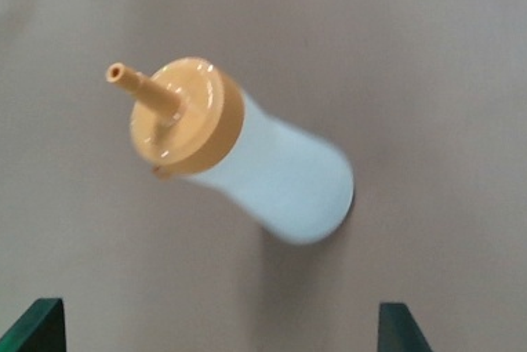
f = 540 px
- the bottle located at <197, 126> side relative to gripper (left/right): left
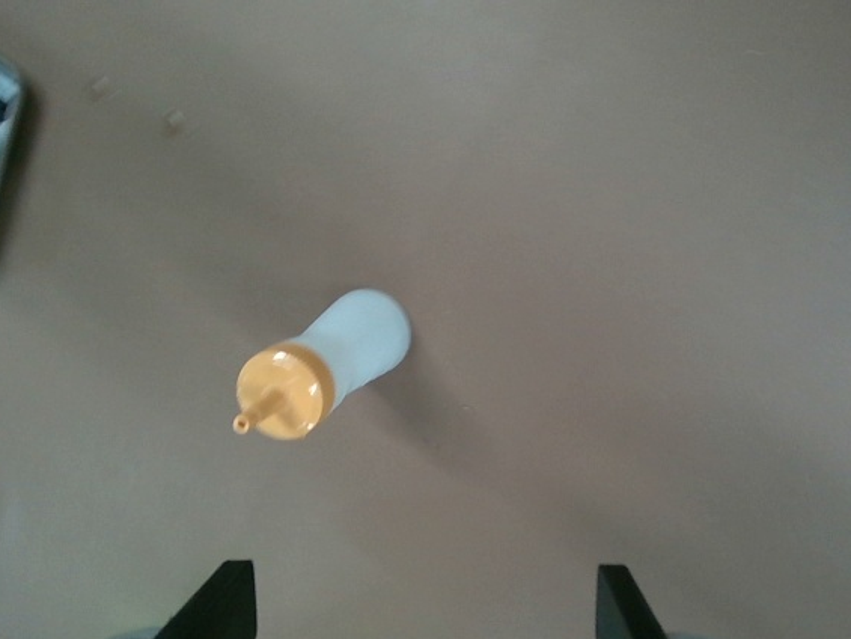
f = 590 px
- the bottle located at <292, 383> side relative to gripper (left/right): left
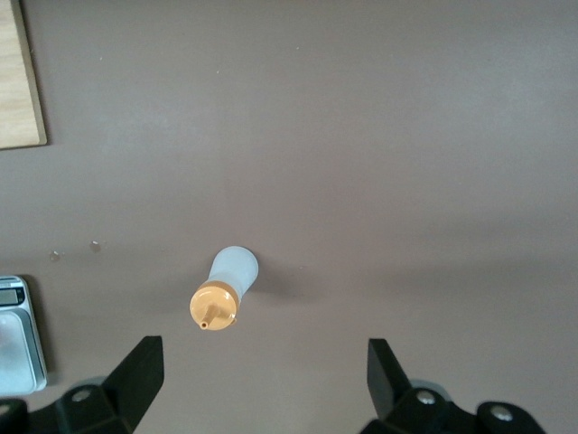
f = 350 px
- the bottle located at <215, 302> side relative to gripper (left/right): left
